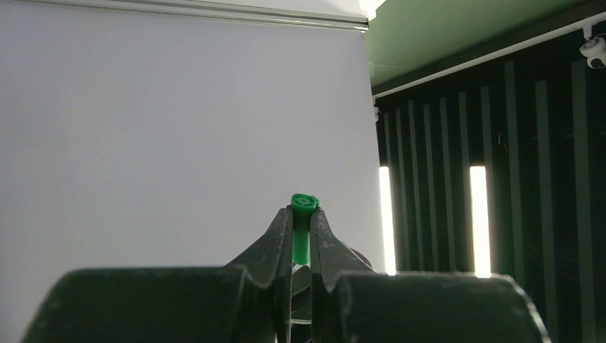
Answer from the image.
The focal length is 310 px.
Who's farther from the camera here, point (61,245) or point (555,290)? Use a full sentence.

Of point (61,245) and point (555,290), the camera is farther from point (555,290).

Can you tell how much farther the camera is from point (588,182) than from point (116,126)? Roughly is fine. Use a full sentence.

The depth of point (588,182) exceeds that of point (116,126) by 3 ft.

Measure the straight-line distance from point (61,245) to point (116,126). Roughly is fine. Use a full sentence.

As the crow flies, point (61,245) to point (116,126) is 1 ft.

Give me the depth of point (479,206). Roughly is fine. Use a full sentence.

In camera coordinates, point (479,206) has a depth of 8 ft.

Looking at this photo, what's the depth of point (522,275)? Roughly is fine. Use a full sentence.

The range from the camera to point (522,275) is 7 ft.

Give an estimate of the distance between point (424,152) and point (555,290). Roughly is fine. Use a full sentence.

The segment joining point (424,152) and point (555,290) has a length of 5 ft.

